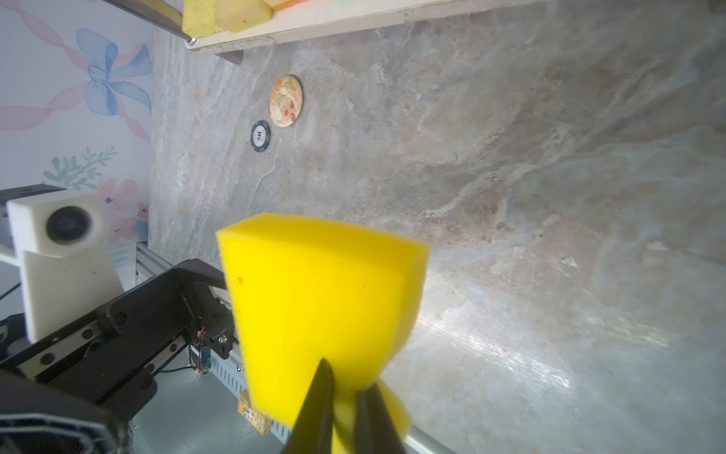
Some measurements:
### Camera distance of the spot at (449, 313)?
22.8 cm

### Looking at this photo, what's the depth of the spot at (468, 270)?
21.8 cm

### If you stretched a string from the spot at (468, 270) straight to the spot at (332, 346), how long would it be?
17.9 cm

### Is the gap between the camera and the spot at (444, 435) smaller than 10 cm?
No

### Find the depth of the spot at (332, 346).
7.7 cm

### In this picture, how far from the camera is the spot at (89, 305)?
17.5 cm

